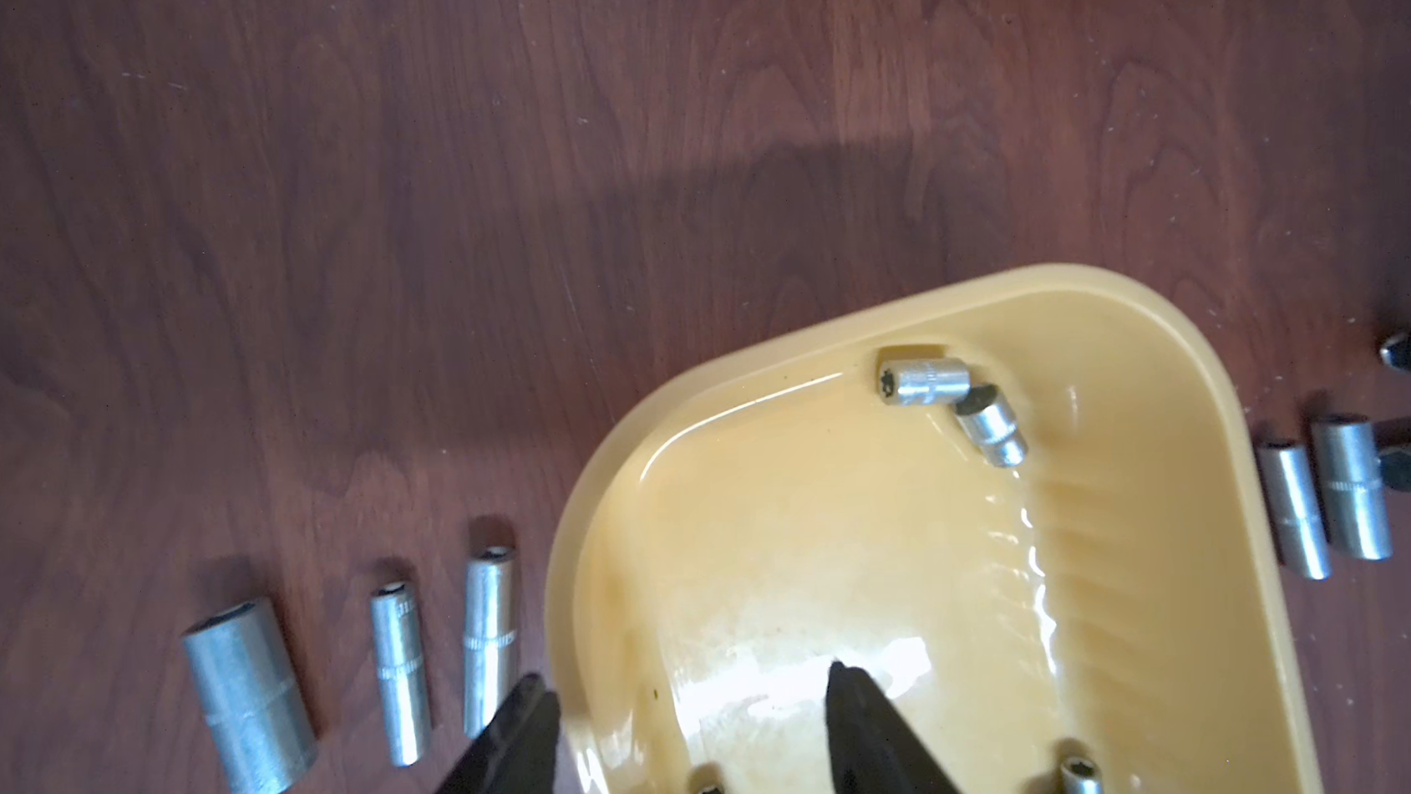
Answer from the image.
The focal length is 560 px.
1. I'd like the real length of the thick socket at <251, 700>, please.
Maybe 1.9 inches.
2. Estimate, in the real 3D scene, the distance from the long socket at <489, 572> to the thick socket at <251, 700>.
About 2.7 inches apart.
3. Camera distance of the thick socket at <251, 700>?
I'd estimate 5.9 inches.
